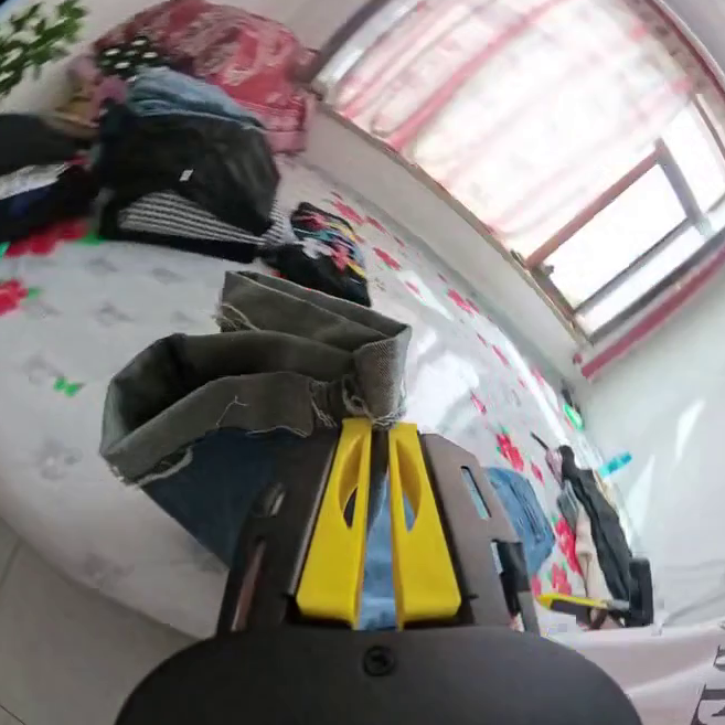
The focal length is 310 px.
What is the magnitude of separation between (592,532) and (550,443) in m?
0.531

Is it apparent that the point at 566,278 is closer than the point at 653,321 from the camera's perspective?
No

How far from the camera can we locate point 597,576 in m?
0.697

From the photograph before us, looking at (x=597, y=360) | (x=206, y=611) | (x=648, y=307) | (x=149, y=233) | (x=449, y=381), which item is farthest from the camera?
(x=597, y=360)

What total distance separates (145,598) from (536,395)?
6.511ft

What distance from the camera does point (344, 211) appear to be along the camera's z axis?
168.0 cm

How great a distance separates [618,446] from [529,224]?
1.833 meters

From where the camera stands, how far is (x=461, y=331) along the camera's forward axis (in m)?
1.483

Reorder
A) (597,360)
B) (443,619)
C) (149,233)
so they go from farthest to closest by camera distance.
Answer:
(597,360) > (149,233) > (443,619)

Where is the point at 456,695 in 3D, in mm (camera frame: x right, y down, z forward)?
(15, 54, 30)

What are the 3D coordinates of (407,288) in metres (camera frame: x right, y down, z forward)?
(0.200, -0.339, 1.399)

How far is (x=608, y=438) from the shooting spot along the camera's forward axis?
1952 millimetres

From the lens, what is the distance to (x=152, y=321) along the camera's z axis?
47.1cm

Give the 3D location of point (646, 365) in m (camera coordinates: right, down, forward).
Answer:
(2.350, -0.089, 1.941)

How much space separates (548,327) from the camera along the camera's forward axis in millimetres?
2282

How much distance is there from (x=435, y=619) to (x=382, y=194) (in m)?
2.358

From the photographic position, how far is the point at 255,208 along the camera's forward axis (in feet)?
2.141

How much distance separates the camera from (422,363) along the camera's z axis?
95.7 cm

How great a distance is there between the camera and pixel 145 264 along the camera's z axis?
21.36 inches

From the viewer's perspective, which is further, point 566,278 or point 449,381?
point 566,278

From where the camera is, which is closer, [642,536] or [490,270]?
[642,536]

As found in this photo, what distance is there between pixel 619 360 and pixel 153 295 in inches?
123.99

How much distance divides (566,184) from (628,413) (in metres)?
1.821
